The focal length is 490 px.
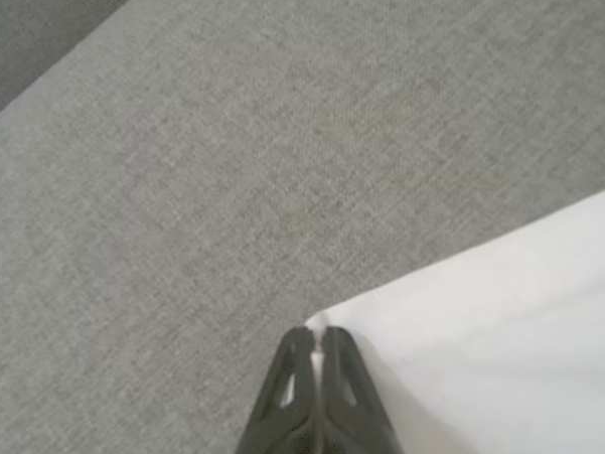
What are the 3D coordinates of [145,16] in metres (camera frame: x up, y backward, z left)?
(0.064, -0.161, 0.048)

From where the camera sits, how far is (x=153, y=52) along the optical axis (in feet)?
0.483

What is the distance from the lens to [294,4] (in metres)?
0.137

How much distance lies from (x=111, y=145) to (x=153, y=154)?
14 millimetres

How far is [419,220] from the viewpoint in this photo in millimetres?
104

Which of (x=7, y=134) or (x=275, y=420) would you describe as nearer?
(x=275, y=420)

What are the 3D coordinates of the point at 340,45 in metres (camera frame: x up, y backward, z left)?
(0.044, -0.127, -0.009)

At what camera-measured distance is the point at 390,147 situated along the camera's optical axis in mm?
112

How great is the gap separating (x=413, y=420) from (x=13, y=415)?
8.9 cm

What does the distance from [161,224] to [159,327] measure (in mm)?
25

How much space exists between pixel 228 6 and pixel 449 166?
0.080 m

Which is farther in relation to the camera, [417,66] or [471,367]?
[417,66]

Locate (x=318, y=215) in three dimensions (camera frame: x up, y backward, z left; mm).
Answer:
(2, -110, -4)

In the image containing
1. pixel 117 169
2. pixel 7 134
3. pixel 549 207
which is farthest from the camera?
pixel 7 134

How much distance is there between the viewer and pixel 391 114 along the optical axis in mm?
116

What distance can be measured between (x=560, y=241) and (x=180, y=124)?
9.2 centimetres

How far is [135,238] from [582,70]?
10.7 cm

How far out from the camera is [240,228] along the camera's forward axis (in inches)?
4.43

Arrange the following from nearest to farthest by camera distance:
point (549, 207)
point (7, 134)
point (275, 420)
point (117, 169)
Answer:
1. point (275, 420)
2. point (549, 207)
3. point (117, 169)
4. point (7, 134)

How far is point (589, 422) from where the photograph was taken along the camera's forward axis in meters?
0.080

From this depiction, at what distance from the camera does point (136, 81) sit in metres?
0.143

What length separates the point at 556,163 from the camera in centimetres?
10.3
